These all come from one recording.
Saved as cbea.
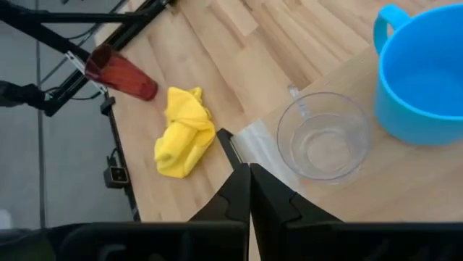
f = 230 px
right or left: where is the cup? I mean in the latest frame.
right

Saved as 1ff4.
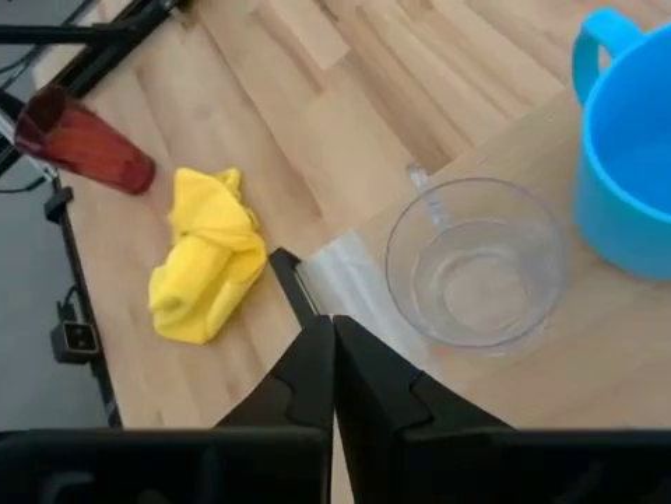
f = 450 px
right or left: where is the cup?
right

